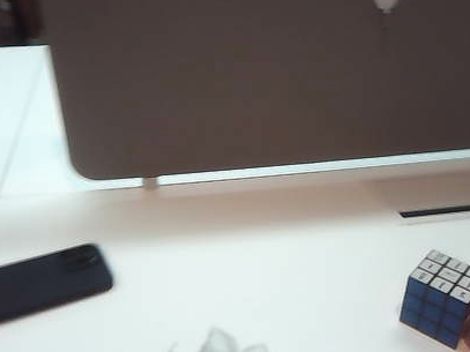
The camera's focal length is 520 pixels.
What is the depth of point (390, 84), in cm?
72.0
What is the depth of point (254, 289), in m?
0.560
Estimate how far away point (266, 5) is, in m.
0.625
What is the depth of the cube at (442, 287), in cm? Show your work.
Real span ≈ 8.0 cm
Endpoints: (422, 333), (456, 258)
Span in pixels = sqrt((456 - 422)^2 + (333 - 258)^2) = 82 px
Distance = focal length * real span / span in pixels = 520 * 8.0 / 82 = 50.7 cm
